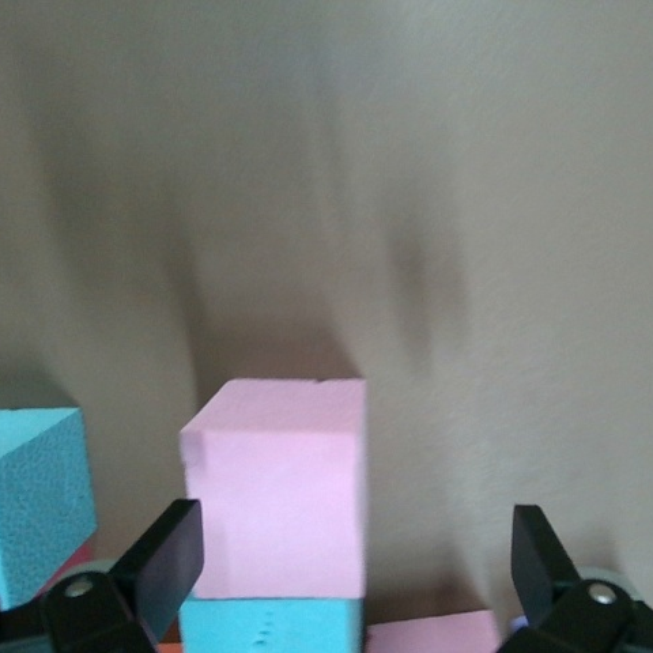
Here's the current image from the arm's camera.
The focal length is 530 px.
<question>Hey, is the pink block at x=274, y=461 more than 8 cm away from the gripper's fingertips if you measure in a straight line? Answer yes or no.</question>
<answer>no</answer>
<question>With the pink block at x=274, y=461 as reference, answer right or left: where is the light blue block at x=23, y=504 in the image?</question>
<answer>left</answer>
